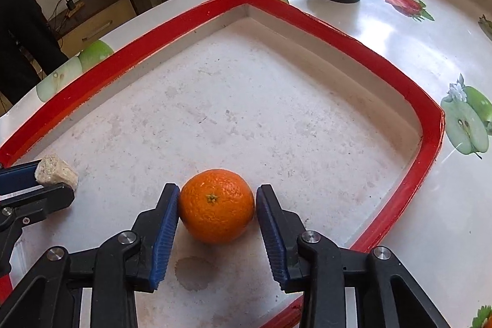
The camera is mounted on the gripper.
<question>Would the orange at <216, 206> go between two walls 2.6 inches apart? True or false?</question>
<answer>true</answer>
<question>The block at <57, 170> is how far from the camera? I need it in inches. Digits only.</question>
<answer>5.2</answer>
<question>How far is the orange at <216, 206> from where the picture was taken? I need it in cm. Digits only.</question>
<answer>10.1</answer>
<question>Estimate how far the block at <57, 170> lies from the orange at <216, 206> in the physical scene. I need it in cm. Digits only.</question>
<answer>10.6</answer>
